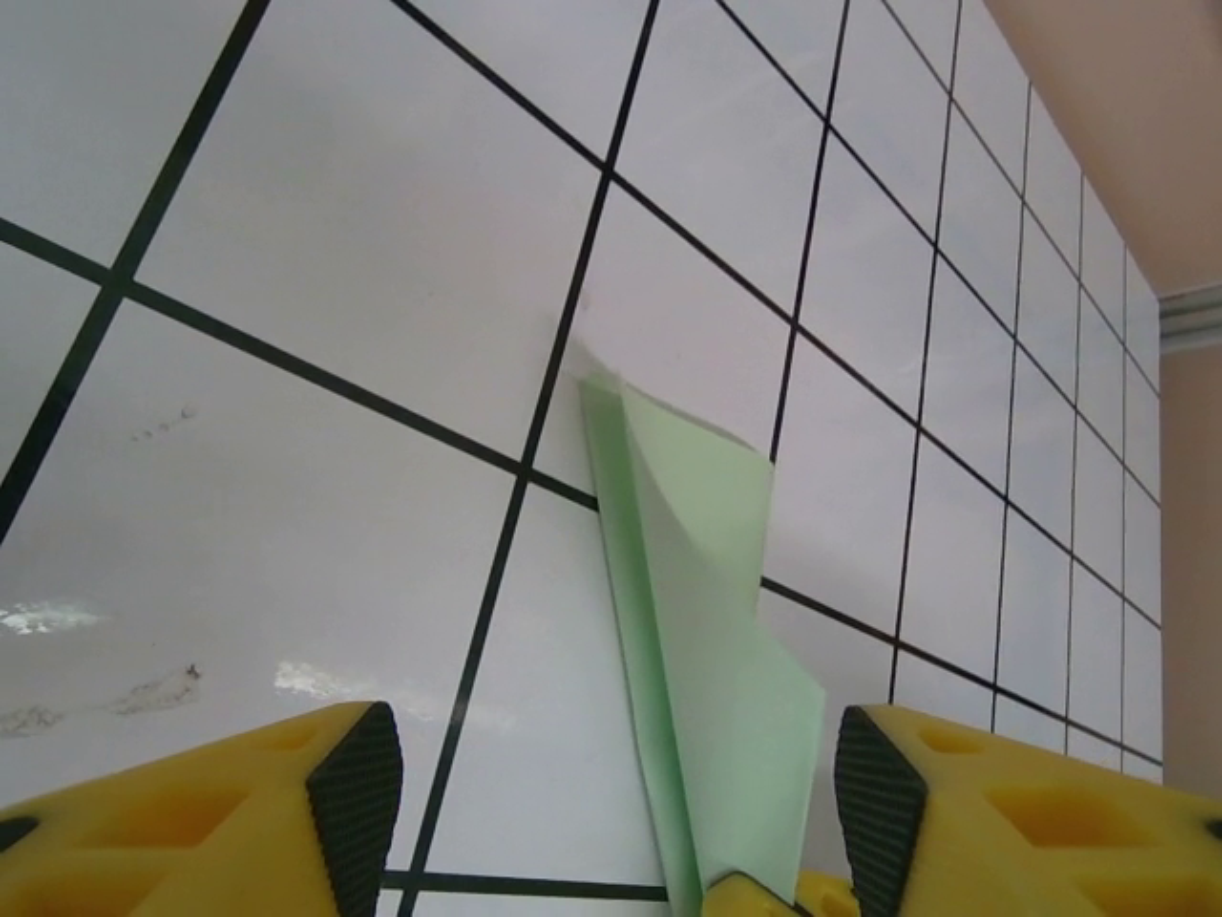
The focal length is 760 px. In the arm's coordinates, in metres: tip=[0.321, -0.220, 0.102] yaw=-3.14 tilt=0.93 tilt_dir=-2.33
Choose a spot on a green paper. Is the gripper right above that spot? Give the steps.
Green paper: pixel (728, 715)
Spot straight below the gripper: (320, 671)
Offset right in the image: about 0.121 m
Offset up in the image: about -0.021 m
Image right, in the arm's axes = (cos(yaw), sin(yaw)) = (cos(-3.14), sin(-3.14)) = (-1.000, -0.002)
Image up, in the arm's axes = (-sin(yaw), cos(yaw)) = (0.002, -1.000)
Move = offset right * image right + offset up * image up = 0.121 * (-1.000, -0.002) + (-0.021) * (0.002, -1.000) = (-0.121, 0.021) m
New position = tip + move = (0.321, -0.220) + (-0.121, 0.021) = (0.200, -0.199) m
Distance to move = sqrt((-0.121)^2 + 0.021^2) = 0.123 m
Lined up (within 0.02 m)? 0.123 >= 0.02, so no
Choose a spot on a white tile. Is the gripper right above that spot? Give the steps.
White tile: pixel (379, 228)
Spot straight below the gripper: (320, 671)
Offset right in the image: about 0.006 m
Offset up in the image: about 0.103 m
Image right, in the arm's axes = (cos(yaw), sin(yaw)) = (cos(-3.14), sin(-3.14)) = (-1.000, -0.002)
Image up, in the arm's axes = (-sin(yaw), cos(yaw)) = (0.002, -1.000)
Move = offset right * image right + offset up * image up = 0.006 * (-1.000, -0.002) + 0.103 * (0.002, -1.000) = (-0.006, -0.103) m
New position = tip + move = (0.321, -0.220) + (-0.006, -0.103) = (0.315, -0.323) m
Distance to move = sqrt((-0.006)^2 + (-0.103)^2) = 0.103 m
Lined up (within 0.02 m)? 0.103 >= 0.02, so no
